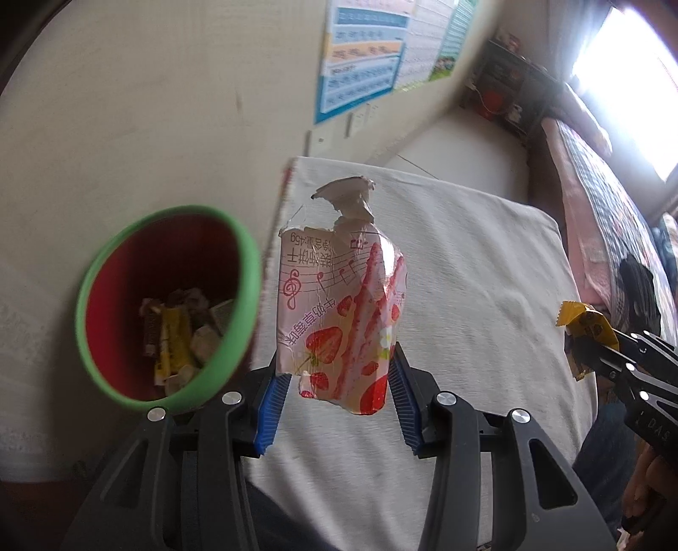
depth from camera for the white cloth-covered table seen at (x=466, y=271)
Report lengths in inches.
Depth: 12 in.

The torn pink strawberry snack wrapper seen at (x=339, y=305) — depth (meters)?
Roughly 0.10 m.

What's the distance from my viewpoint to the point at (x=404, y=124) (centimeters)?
Estimated at 96 cm.

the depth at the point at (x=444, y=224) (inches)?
Maybe 13 in.

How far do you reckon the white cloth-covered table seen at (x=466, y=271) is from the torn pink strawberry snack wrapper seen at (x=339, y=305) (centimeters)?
I get 27 cm.

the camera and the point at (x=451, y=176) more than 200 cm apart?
No

